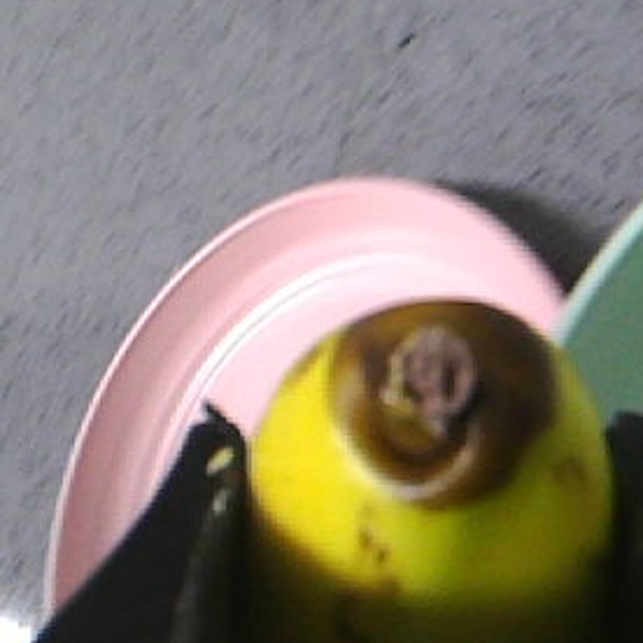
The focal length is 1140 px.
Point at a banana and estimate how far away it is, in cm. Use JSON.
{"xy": [432, 509], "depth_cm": 8.5}
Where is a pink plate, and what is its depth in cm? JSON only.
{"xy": [334, 252], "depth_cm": 35.6}
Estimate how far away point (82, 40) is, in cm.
51.9
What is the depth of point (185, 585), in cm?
8.0
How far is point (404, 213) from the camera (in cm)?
33.4
